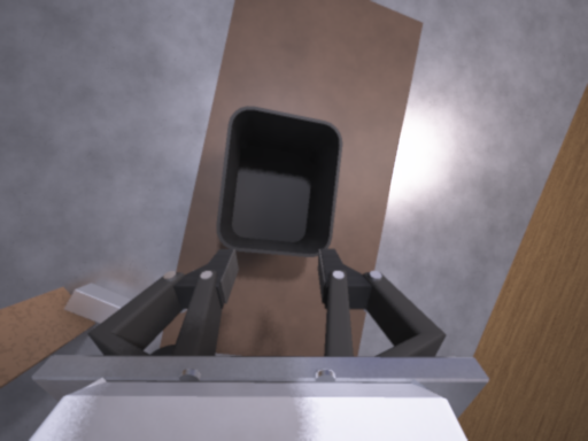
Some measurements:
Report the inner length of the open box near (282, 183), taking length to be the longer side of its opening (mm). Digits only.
142

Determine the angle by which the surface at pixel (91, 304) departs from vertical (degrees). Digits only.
89

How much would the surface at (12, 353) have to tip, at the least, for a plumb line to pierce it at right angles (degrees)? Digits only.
90

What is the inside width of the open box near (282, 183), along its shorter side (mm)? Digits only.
115

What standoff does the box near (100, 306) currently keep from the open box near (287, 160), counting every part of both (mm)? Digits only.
165

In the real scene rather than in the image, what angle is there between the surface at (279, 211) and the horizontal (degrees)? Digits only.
0

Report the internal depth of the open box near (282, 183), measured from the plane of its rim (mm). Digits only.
114

